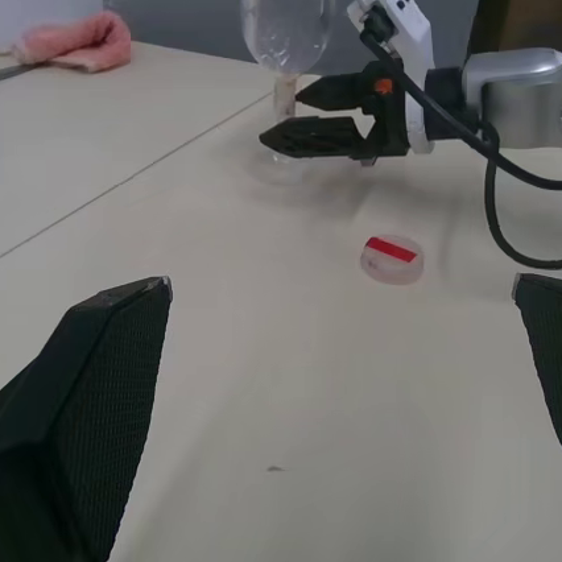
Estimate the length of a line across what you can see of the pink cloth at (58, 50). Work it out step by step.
Real span ≈ 13.3 cm
Endpoints: (19, 60), (130, 34)
Span in pixels = √((130 - 19)² + (60 - 34)²) = 114 px
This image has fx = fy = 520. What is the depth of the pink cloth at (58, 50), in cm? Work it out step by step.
Depth = focal length · real span / span in pixels = 520 · 13.3 / 114 = 60.7 cm
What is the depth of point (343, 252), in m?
0.341
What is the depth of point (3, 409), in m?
0.061
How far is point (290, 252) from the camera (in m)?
0.338
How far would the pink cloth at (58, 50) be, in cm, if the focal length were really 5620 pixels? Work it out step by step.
Depth = focal length · real span / span in pixels = 5620 · 13.3 / 114 = 655.7 cm
